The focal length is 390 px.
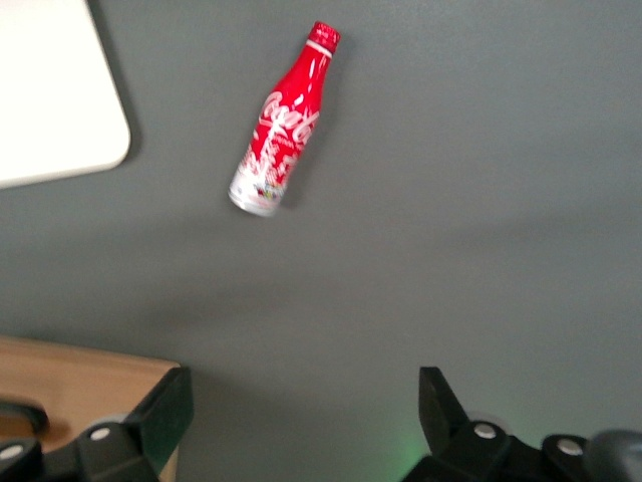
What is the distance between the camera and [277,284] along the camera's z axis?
0.469 m

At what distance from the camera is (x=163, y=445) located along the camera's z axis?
0.116 m

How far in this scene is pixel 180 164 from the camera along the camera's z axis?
0.414 meters

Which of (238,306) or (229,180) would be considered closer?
(229,180)

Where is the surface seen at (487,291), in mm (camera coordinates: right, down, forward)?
(205, 64, 488)

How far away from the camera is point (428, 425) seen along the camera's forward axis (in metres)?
0.125

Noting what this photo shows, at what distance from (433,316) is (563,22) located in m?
0.351

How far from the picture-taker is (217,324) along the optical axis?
48.5cm

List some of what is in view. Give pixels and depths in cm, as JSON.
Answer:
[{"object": "coke bottle", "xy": [283, 123], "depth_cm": 35.4}]

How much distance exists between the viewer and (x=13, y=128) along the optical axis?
39.3 cm

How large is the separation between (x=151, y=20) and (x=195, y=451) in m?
0.549

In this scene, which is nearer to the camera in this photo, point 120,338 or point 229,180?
point 229,180

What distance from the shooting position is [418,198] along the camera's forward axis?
1.447 feet

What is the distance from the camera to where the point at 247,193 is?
0.379 m

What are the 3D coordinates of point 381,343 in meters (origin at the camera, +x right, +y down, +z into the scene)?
(0.074, 0.134, 0.507)

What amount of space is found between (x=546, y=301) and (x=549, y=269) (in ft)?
0.151

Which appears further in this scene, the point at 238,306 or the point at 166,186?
the point at 238,306

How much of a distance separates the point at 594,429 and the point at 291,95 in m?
0.649
